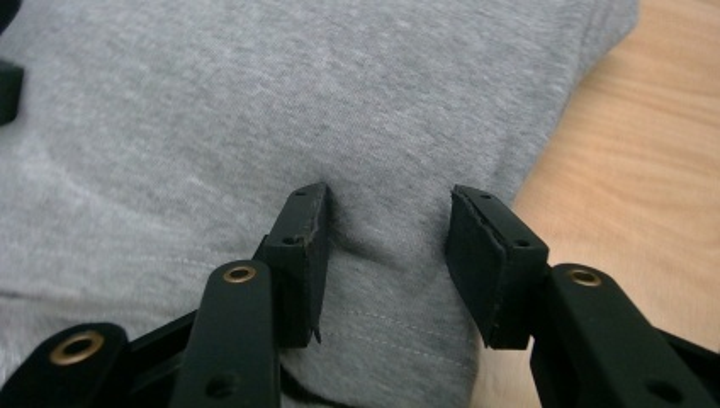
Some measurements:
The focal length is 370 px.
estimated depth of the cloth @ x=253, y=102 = 4 inches.
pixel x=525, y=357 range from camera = 4 inches.
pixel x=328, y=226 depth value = 4 inches.
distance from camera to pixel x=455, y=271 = 4 inches.
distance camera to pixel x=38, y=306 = 3 inches.
